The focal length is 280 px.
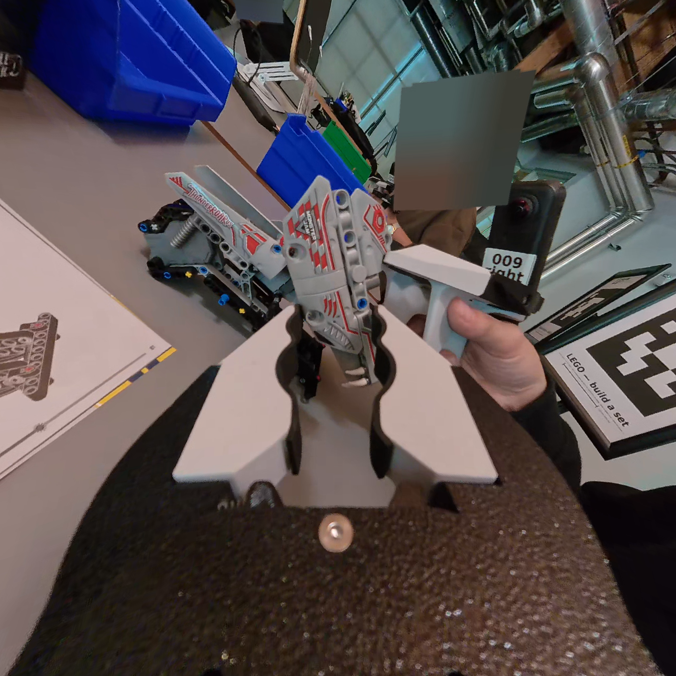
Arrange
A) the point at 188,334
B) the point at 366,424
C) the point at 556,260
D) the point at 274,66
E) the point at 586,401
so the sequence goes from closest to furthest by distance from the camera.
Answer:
the point at 188,334 < the point at 366,424 < the point at 586,401 < the point at 274,66 < the point at 556,260

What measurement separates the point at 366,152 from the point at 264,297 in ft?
8.618

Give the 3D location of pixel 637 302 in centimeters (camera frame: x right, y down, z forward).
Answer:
(59.0, -6.9, 55.9)

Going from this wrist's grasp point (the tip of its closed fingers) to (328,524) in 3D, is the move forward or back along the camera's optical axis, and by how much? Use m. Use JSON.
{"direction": "back", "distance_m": 0.101}

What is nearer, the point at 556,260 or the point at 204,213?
the point at 204,213

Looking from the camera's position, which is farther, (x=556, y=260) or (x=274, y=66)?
(x=556, y=260)

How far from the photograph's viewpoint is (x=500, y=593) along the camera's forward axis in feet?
0.142

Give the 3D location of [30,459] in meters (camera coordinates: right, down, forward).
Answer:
(-0.126, 0.050, 0.116)

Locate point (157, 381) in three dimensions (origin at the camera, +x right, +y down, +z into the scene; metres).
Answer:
(-0.109, 0.026, 0.171)

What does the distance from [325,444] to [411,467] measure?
19.4 cm

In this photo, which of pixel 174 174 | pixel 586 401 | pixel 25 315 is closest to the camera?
pixel 25 315

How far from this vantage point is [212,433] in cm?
7.2

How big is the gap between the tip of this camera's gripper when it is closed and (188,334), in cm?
12.2

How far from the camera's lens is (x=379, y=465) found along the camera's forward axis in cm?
8.2

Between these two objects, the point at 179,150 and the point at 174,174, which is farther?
the point at 179,150

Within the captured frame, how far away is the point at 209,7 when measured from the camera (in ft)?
8.621

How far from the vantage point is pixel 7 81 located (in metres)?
0.203

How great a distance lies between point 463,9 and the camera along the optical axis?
166.48 inches

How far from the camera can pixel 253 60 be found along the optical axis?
114.92 inches

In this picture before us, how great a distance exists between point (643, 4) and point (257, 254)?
4.510 metres

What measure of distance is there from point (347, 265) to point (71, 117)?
0.970 feet

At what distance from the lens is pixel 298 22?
72.2cm

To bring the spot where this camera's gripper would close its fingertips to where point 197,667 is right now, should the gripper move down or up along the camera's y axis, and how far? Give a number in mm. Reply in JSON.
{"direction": "down", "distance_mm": 57}

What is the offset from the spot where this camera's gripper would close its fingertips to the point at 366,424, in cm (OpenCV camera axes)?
(3.1, 10.9, 16.0)

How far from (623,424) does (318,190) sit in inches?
27.54

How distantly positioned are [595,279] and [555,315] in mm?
2898

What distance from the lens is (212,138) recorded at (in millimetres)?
434
